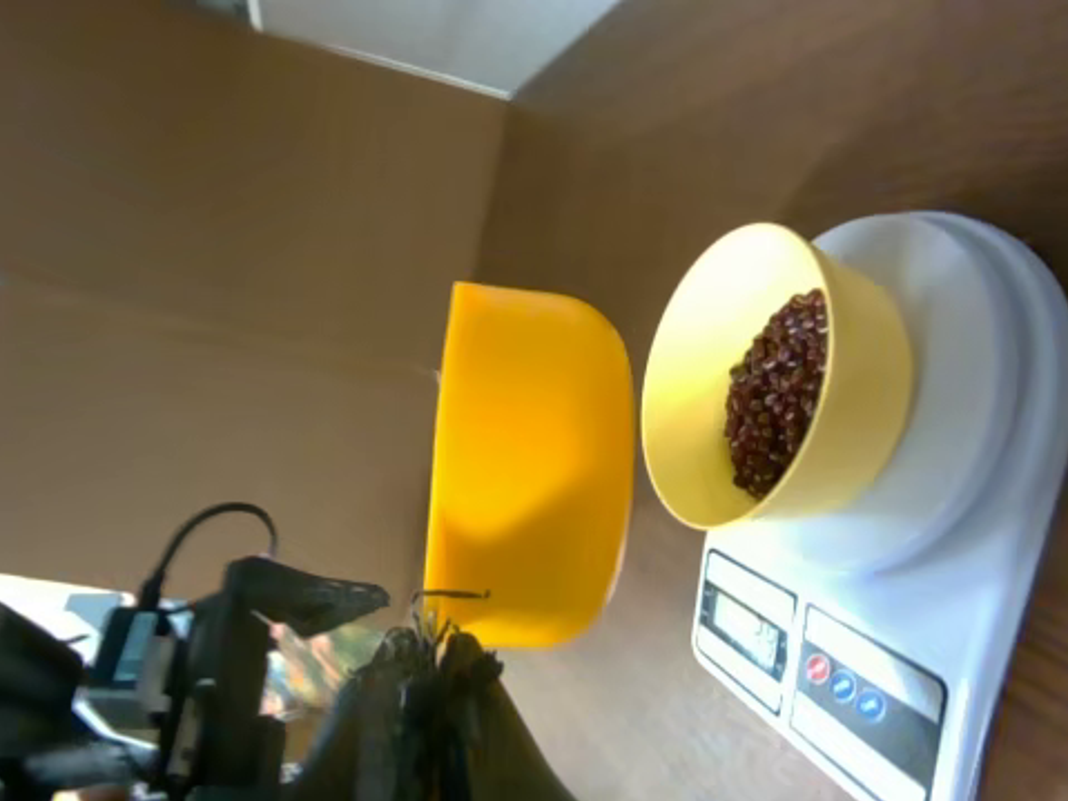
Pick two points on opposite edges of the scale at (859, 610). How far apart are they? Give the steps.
True span ≈ 21.6 cm
Edge pixels: (813, 760), (965, 219)
Apparent span = √((965 − 813)² + (760 − 219)²) = 562 px
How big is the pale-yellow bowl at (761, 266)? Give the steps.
True span ≈ 11.0 cm
Edge pixels: (705, 528), (838, 262)
Apparent span = √((838 − 705)² + (528 − 262)²) = 297 px
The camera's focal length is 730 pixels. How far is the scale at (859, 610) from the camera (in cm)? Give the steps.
Distance = focal length × true span ÷ apparent span = 730 × 21.6 ÷ 562 = 28.1 cm
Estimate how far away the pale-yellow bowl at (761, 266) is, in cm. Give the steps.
Distance = focal length × true span ÷ apparent span = 730 × 11.0 ÷ 297 = 27.0 cm
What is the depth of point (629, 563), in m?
0.488
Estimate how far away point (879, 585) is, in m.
0.267
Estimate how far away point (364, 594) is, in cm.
37.5
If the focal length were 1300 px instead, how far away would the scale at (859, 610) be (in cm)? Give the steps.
Distance = focal length × true span ÷ apparent span = 1300 × 21.6 ÷ 562 = 50.0 cm
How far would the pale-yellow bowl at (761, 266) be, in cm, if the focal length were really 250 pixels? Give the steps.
Distance = focal length × true span ÷ apparent span = 250 × 11.0 ÷ 297 = 9.3 cm
